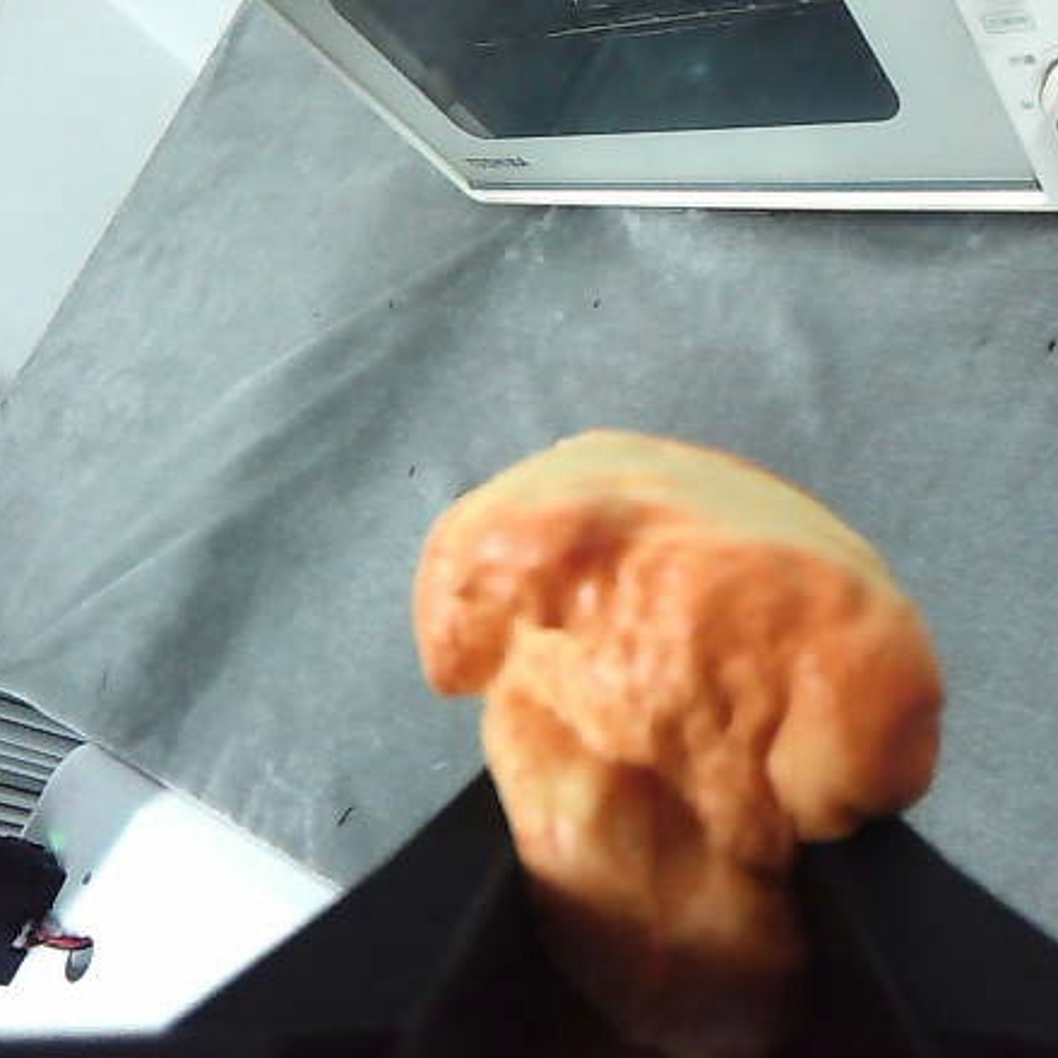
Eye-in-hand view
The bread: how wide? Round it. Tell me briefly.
I'd say 4 centimeters.

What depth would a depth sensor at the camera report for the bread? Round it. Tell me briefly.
About 8 centimeters from the camera.

